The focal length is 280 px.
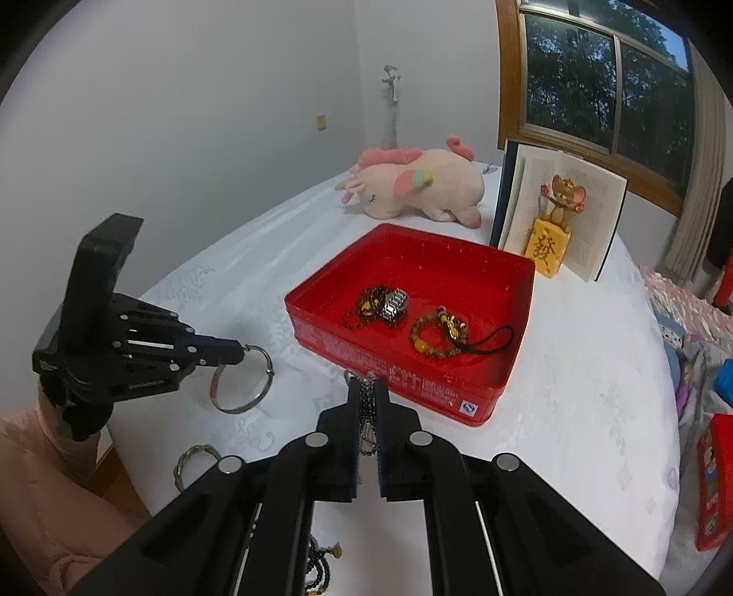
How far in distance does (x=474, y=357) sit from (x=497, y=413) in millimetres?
76

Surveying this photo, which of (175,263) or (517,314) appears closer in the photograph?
(517,314)

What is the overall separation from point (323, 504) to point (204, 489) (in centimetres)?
19.2

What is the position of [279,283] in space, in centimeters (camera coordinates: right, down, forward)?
(-14.3, -4.9, 45.4)

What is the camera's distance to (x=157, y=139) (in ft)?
2.375

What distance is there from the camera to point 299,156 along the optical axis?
4.630 feet

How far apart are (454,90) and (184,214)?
5.705 feet

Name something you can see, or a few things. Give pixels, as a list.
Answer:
- silver chain necklace [367, 413]
- bangle [243, 380]

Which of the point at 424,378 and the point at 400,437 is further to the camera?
the point at 424,378

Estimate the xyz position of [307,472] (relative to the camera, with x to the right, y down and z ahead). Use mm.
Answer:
(-15, 42, 65)

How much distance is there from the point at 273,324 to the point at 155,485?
10.58 inches

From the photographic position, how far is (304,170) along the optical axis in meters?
1.488

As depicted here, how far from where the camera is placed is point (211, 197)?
1.063 m

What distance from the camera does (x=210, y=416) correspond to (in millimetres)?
273

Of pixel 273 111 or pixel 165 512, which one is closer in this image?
pixel 165 512

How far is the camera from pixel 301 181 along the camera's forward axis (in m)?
1.496

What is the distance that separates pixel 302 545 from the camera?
0.141ft

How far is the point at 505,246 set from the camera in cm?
43.1
